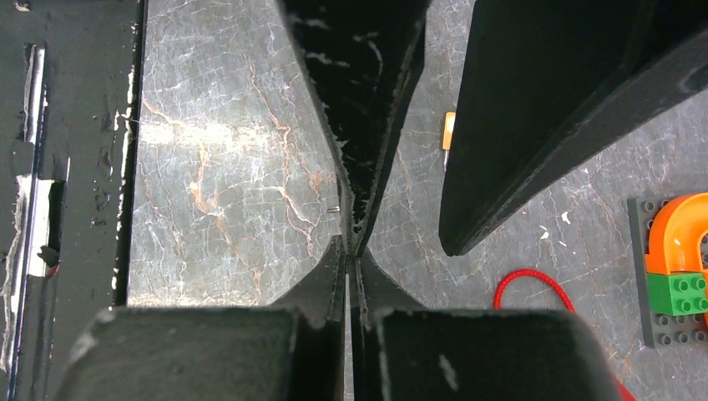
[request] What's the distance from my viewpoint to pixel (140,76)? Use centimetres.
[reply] The depth is 27.4 centimetres.
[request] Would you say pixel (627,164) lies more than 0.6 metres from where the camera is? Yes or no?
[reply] no
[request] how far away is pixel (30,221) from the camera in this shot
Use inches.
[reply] Around 10.1 inches.
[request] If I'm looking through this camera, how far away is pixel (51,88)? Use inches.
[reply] That's 10.4 inches.
